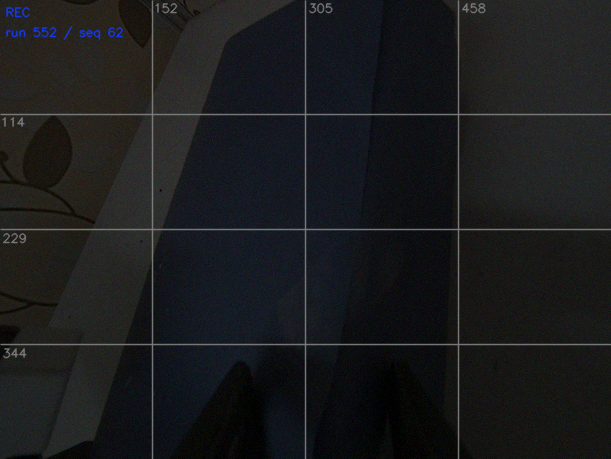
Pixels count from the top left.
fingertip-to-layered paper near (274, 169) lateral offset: 1.8 cm left
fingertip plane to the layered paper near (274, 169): 6.2 cm
